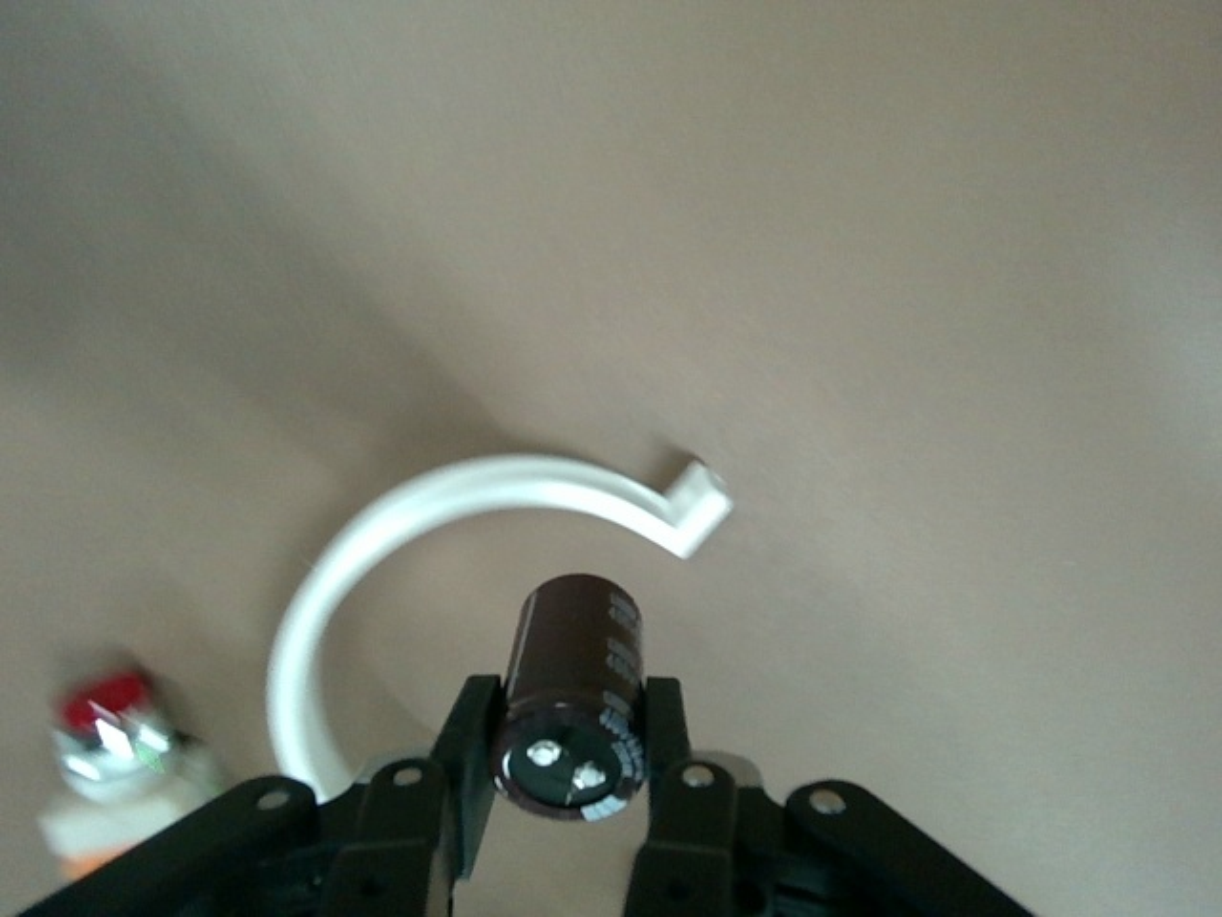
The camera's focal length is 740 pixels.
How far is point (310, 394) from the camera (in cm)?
23.0
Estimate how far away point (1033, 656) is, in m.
0.299
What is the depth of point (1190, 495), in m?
0.290
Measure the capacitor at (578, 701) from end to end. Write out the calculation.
Real size ≈ 5.1 cm
Edge pixels: (559, 817), (600, 578)
Size in pixels = √((600 - 559)² + (817 - 578)²) = 242 px
